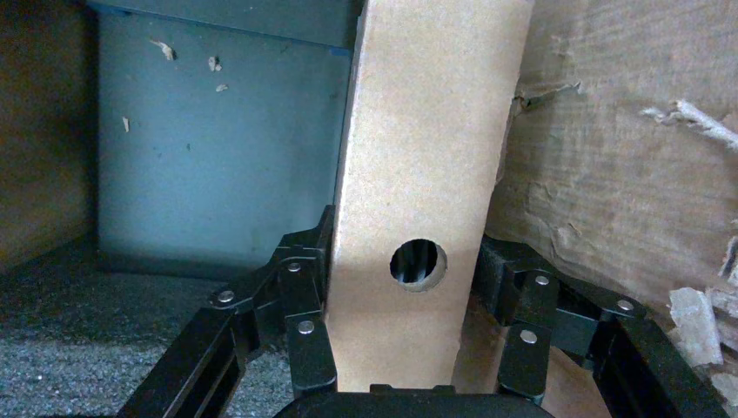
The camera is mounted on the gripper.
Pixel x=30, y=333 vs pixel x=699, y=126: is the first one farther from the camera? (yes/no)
yes
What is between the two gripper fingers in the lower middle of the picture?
A brown cardboard box
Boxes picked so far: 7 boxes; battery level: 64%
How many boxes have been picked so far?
So far, 7 boxes have been picked.
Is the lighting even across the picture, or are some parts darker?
Uneven, with darker parts on the left
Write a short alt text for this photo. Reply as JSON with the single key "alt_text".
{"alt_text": "A black two-fingered gripper around a long brown cardboard box with a round hole, with torn cardboard to the right."}
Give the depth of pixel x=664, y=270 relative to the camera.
10.0 cm
